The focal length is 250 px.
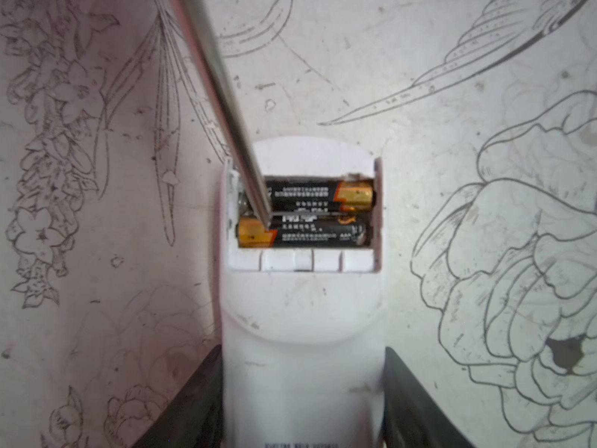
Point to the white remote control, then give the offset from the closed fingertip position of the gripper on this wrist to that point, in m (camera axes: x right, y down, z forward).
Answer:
(302, 310), offset (0.000, -0.024, -0.016)

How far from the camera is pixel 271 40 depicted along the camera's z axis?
3.80 inches

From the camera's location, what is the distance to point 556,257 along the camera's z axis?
99 millimetres

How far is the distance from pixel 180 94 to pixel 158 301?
7.6 cm

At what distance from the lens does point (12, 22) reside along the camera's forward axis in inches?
3.81

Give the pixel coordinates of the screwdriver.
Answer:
[225, 116]

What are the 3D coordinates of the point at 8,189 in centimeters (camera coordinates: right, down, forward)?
(-11.3, -1.3, 9.9)

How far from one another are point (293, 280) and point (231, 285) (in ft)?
0.064

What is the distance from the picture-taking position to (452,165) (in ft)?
0.321

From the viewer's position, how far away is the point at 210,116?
0.321ft

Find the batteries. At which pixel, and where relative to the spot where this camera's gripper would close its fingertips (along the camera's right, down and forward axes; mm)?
(318, 194), offset (6, -58, -11)

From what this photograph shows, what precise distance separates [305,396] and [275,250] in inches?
1.72

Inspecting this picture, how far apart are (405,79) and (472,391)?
0.390 feet

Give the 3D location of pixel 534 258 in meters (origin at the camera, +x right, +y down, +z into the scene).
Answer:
(0.094, 0.013, 0.099)

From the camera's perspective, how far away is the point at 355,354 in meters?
0.081

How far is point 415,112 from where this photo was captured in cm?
9.7

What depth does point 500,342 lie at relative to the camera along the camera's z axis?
0.100m
